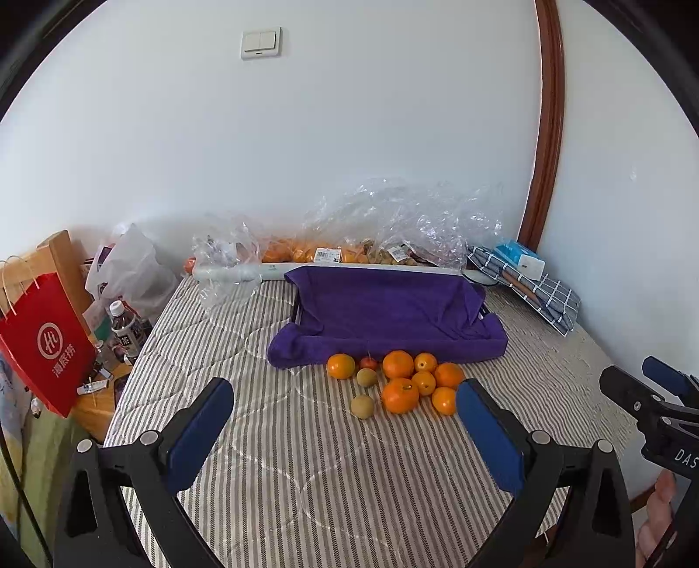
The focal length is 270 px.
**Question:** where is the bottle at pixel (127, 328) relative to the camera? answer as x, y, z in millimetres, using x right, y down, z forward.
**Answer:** (-410, 49, 383)

